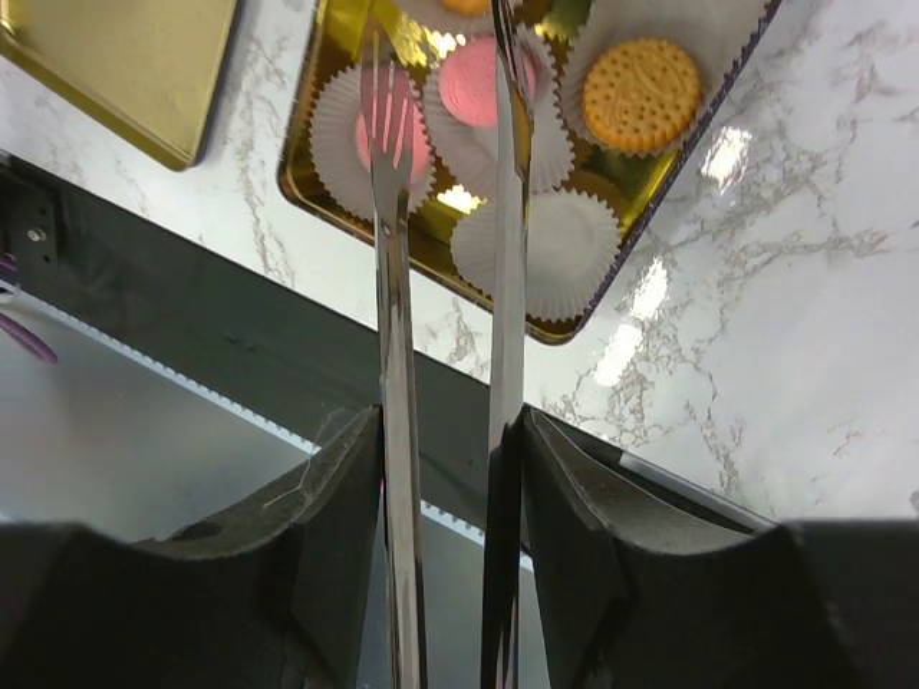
When laying out callouts, which side of the orange cookie located at (642, 89), right or left, is nearer the gripper?
(A) left (B) right
=> (A)
If you widened the canvas to add room next to the pink cookie located at (467, 71) on the side away from the orange cookie located at (642, 89), which edge would you extend, right or left?
(A) right (B) left
=> (B)
